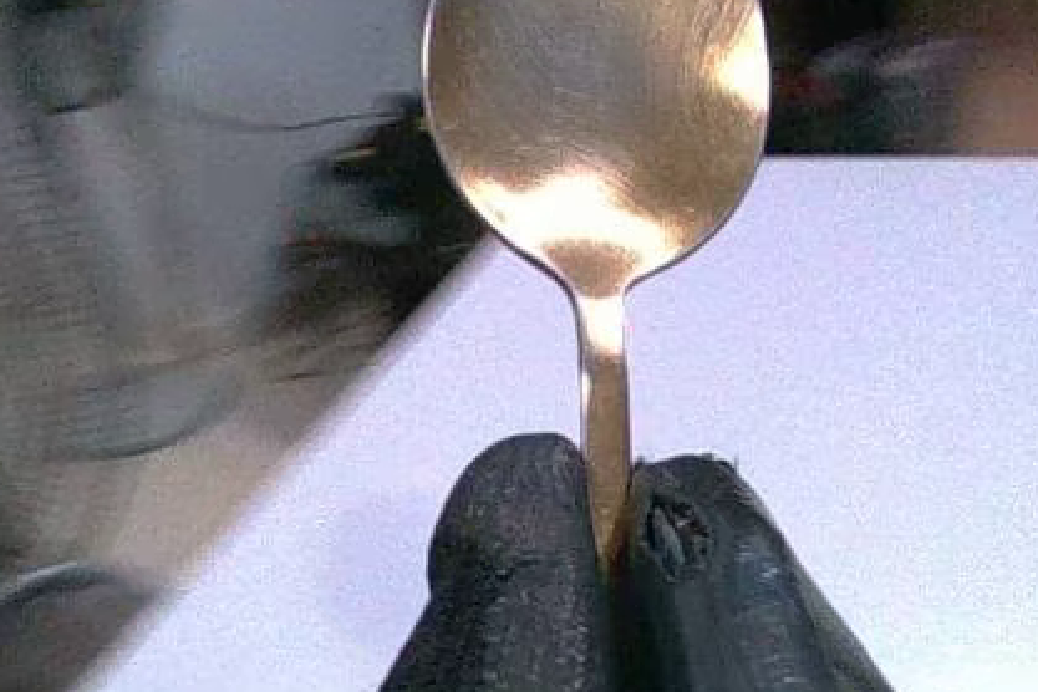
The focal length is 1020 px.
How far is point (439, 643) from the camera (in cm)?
6.8
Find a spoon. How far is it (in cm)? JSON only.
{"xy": [591, 58], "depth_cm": 11.7}
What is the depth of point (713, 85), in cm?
11.7
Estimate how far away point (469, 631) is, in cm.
6.7
